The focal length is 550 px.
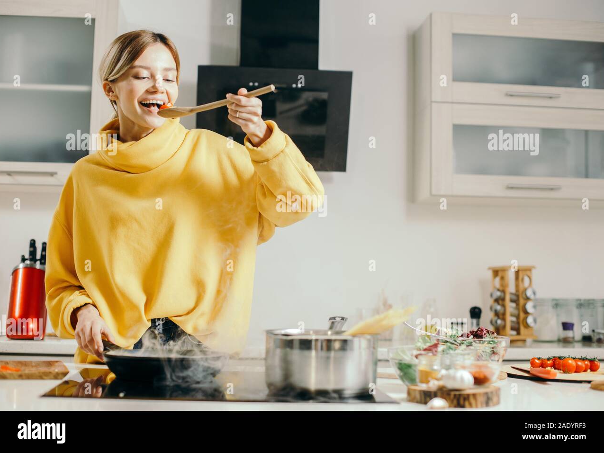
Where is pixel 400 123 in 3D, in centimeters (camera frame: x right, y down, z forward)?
(50, -53, 280)

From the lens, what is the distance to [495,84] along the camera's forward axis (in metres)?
2.53

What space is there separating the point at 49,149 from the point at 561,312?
8.24 ft

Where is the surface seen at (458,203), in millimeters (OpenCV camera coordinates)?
(777, -116, 2715)

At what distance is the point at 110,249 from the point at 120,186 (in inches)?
5.8

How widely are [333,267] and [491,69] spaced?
121 centimetres

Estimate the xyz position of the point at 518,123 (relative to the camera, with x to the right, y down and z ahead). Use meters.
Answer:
(1.01, -0.48, 2.55)

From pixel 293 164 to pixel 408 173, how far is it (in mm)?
1837

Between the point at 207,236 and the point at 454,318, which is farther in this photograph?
the point at 454,318

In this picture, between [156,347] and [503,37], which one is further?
[503,37]

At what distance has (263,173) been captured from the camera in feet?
3.40

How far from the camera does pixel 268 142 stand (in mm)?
990

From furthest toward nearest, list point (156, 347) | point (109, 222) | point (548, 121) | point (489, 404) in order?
point (548, 121) > point (109, 222) > point (156, 347) > point (489, 404)

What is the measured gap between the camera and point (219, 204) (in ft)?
4.13

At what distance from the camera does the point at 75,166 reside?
50.9 inches

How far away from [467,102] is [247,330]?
69.1 inches

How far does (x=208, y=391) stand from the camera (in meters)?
0.80

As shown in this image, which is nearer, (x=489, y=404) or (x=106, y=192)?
(x=489, y=404)

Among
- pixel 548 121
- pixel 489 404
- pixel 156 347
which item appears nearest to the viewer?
pixel 489 404

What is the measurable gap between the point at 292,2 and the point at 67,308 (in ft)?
6.52

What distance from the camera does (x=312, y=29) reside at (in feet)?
8.47

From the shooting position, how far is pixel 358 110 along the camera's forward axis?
2.78m

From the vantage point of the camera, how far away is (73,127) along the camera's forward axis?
2.38 metres
